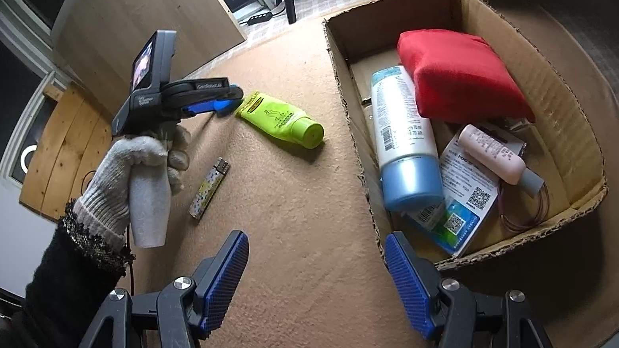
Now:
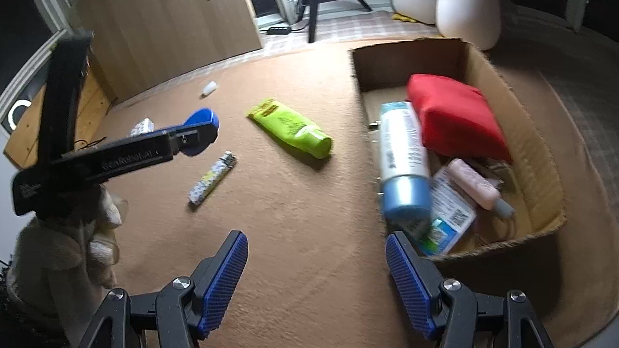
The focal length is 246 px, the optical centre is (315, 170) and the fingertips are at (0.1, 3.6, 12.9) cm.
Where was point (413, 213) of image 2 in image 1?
[421, 201]
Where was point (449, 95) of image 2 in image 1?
[445, 49]
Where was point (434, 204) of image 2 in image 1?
[448, 185]
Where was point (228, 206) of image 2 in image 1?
[227, 215]
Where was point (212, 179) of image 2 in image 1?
[207, 190]
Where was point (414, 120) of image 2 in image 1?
[409, 86]
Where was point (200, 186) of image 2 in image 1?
[198, 199]
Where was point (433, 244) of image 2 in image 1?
[450, 235]
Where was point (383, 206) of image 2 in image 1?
[385, 197]
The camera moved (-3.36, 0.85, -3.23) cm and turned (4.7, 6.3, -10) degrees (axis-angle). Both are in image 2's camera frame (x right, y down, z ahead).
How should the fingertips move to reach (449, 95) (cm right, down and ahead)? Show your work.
Match in image 1: (445, 49)
Lens distortion: too large to triangulate
Depth ≈ 21.8 cm
Right of the camera ≈ 13.8 cm
Down from the camera ≈ -7.7 cm
Offset = (right, down, depth) - fingertips = (13.8, -7.7, 21.8) - (0.1, 3.6, 12.9) = (13.7, -11.3, 8.9) cm
Is that point where the fingertips would close? no
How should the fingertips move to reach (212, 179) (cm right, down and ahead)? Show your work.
Match in image 1: (207, 190)
Lens distortion: small
Corrected for the turn = (207, 190) rotated by (-4.7, -6.3, 10) degrees = (168, 189)
Parallax in x = 168 - 212 = -44 px
Pixels from centre = 168 - 315 = -147 px
Depth = (focal length × move right - pixels from centre × move ahead) / parallax = (246 × (-3.36) - (-147) × (-3.23)) / (-44) = (-826.56 - 474.81) / (-44) = -1301.37 / (-44) = 29.6 cm
Right of the camera ≈ -13.3 cm
Down from the camera ≈ 1.2 cm
Offset = (right, down, depth) - fingertips = (-13.3, 1.2, 29.6) - (0.1, 3.6, 12.9) = (-13.4, -2.4, 16.7) cm
Is that point where the fingertips would close? no
